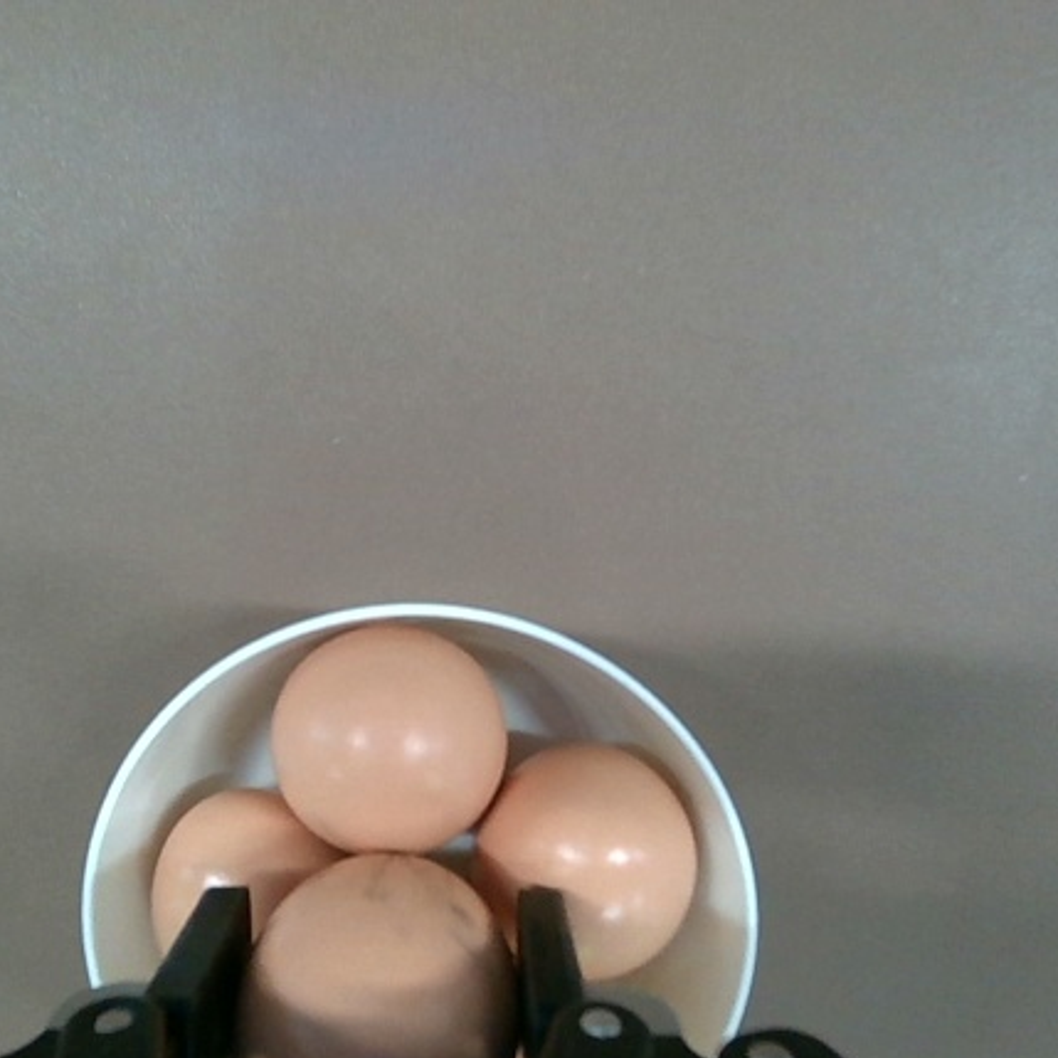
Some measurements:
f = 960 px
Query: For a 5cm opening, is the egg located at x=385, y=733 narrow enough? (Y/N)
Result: Y
